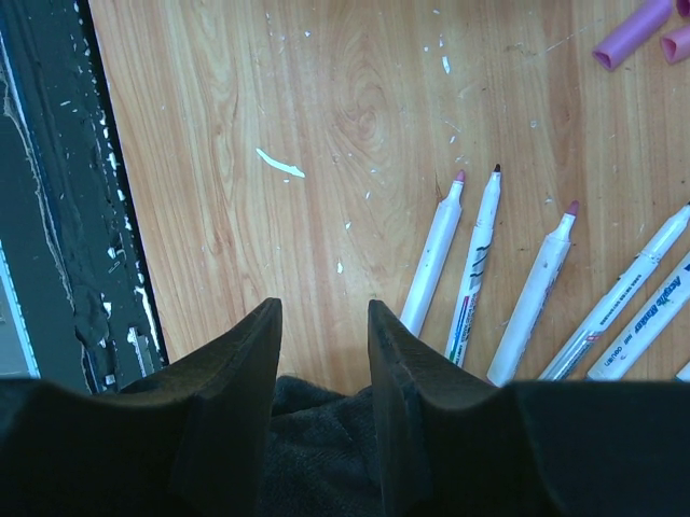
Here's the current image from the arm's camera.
(1) Please tell me the depth of the surface at (466, 140) as seen from the camera. Report lengths in mm.
Solution: Close to 221 millimeters.
(2) From where this photo was taken, how far away is the surface at (485, 302), in mm?
Solution: 234 millimeters, roughly.
(3) Does the surface at (306, 198) lie beyond 100 millimeters of the camera?
Solution: yes
(4) i need the depth for the surface at (274, 295)
Report lengths in mm.
Solution: I'd say 268 millimeters.
